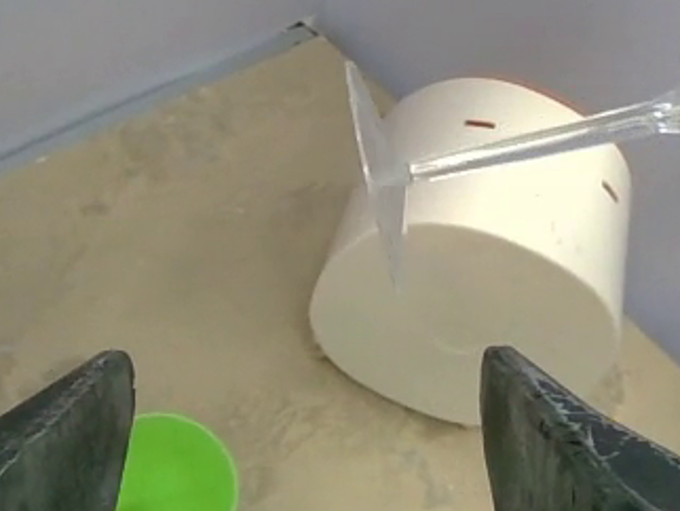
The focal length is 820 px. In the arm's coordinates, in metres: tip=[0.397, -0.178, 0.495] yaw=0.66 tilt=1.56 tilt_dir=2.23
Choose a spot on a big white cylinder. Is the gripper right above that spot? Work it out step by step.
Big white cylinder: pixel (516, 250)
Spot straight below the gripper: below the image
Error right in the image ≈ 0.222 m
Error up in the image ≈ 0.272 m
Image right, in the arm's axes = (cos(yaw), sin(yaw)) = (cos(0.66), sin(0.66)) = (0.790, 0.613)
Image up, in the arm's axes = (-sin(yaw), cos(yaw)) = (-0.613, 0.790)
Move = error right · image right + error up · image up = 0.222 · (0.790, 0.613) + 0.272 · (-0.613, 0.790) = (0.009, 0.351) m
Goal = tip + move = (0.397, -0.178) + (0.009, 0.351) = (0.406, 0.173) m
Length of the move = √(0.009² + 0.351²) = 0.351 m
Lined up (within 0.02 m)? 0.351 ≥ 0.02, so no
